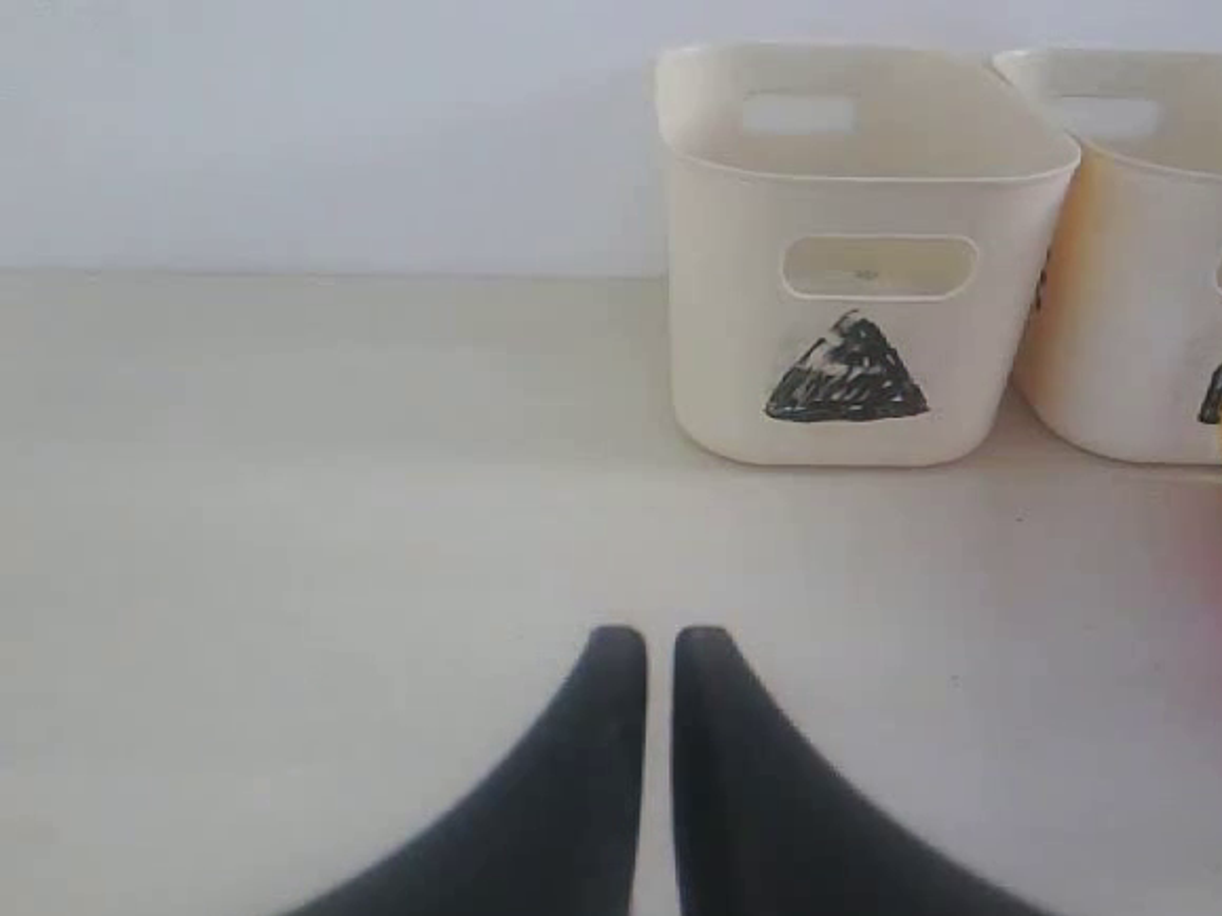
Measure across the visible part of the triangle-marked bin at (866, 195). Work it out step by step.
Physical span ≈ 15.3 cm
Edges: (670, 255), (1043, 255)
Span in pixels = 1043 − 670 = 373 px
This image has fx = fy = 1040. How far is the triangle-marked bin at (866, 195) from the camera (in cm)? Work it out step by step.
Distance = focal length × physical span / span in pixels = 1040 × 15.3 / 373 = 42.7 cm
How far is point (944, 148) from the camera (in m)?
0.575
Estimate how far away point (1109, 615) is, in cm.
39.5
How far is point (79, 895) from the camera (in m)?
0.289
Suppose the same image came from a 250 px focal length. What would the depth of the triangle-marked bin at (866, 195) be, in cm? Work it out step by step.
Distance = focal length × physical span / span in pixels = 250 × 15.3 / 373 = 10.3 cm
